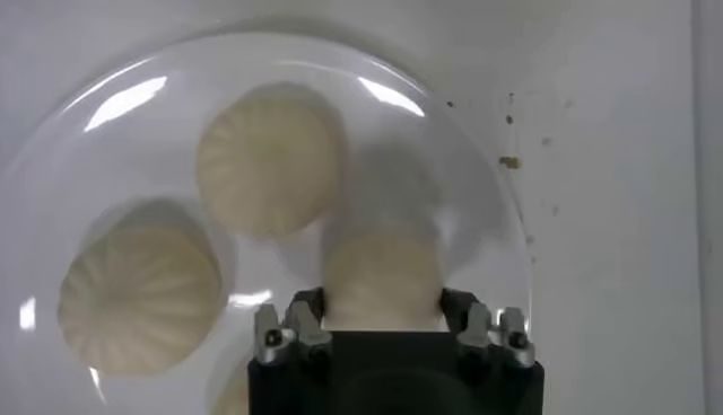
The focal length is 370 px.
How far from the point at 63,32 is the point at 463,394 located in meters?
0.285

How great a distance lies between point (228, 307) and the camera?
225 mm

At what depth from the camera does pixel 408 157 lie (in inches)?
9.08

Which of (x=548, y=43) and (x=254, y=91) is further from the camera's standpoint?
(x=548, y=43)

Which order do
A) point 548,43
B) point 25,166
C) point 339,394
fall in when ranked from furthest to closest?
point 548,43 > point 25,166 > point 339,394

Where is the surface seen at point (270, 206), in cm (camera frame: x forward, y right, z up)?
(21.1, -5.4, 0.1)

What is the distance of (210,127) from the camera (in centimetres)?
21.4

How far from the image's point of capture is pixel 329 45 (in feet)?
0.713

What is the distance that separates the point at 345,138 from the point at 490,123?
0.102 m

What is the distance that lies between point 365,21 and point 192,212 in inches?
6.40

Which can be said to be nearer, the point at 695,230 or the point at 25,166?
the point at 25,166

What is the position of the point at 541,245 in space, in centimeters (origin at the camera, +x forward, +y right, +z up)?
(25.7, 12.3, -2.5)

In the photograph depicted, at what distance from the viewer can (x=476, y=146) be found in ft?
0.776

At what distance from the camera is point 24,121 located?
0.214 m

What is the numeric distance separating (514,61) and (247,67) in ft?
0.579

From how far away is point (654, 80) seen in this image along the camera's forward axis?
0.881 ft

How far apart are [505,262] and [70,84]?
28.6 cm

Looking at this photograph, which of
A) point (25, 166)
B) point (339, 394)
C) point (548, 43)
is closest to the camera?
point (339, 394)

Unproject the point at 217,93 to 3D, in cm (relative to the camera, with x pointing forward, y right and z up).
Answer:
(21.3, -8.6, 6.7)

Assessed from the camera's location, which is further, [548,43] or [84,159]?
[548,43]

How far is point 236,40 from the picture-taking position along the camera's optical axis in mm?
204

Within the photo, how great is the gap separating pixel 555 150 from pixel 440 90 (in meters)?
0.092

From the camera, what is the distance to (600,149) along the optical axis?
0.263m
